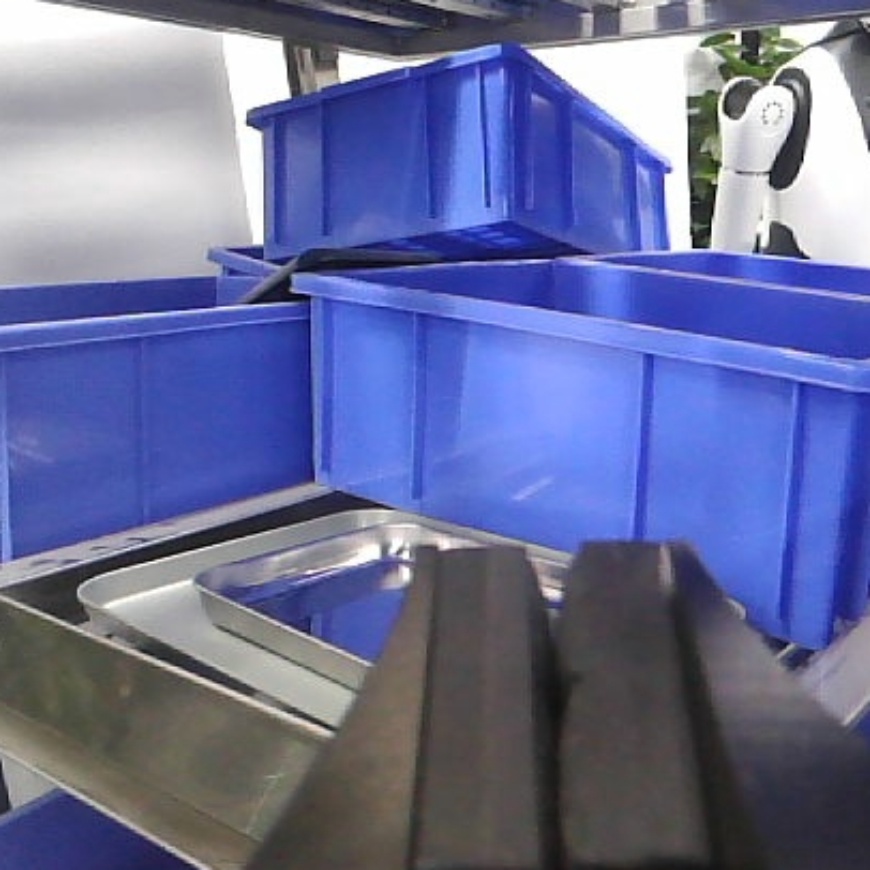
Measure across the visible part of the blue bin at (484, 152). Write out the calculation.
Actual span ~ 46.2 cm
Endpoints: (263, 159), (647, 147)
Apparent span = sqrt((647 - 263)**2 + (159 - 147)**2) = 384 px
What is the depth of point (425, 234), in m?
1.109
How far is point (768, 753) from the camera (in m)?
0.081
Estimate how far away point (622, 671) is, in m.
0.093
